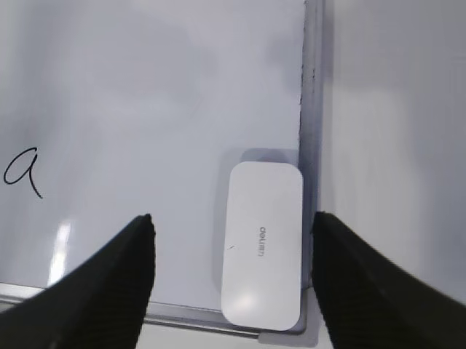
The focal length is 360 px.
### I'm teleoperating. How do I nudge the gripper in its own frame to get to the eraser at x=262, y=243, in millimetres?
Right 27 mm; down 103 mm; forward 129 mm.

